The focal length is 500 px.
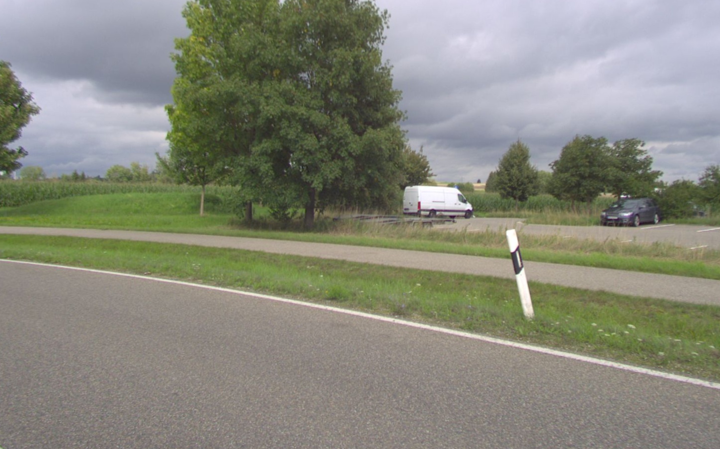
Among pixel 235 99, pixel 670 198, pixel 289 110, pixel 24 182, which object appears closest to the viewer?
pixel 289 110

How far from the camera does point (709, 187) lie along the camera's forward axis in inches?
2086

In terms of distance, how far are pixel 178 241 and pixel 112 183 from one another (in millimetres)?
38423

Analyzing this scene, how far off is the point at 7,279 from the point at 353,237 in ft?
31.8

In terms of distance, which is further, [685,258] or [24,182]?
[24,182]

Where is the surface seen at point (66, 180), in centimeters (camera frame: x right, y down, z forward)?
(-2742, -399, 4616)

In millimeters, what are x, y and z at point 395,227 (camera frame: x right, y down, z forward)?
(1367, 114, 19209)

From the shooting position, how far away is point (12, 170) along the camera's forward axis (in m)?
27.5

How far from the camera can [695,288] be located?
796cm

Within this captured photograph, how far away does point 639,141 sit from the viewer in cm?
3247

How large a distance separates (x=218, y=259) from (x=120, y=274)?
137 inches

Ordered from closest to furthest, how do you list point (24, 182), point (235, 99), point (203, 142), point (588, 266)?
point (588, 266) < point (235, 99) < point (203, 142) < point (24, 182)

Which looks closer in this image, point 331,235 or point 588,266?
point 588,266

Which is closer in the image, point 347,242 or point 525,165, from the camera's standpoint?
point 347,242

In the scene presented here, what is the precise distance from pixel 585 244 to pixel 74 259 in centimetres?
1300

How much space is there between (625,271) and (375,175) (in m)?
10.1

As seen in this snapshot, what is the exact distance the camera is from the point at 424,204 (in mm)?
38987

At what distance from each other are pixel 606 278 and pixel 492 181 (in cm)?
3983

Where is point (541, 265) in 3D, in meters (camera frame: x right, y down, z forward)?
(3.88, 0.84, 10.67)

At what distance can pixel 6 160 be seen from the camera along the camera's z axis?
87.2ft

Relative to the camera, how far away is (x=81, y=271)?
9.64 metres

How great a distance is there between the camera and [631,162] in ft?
105

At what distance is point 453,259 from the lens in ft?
38.3
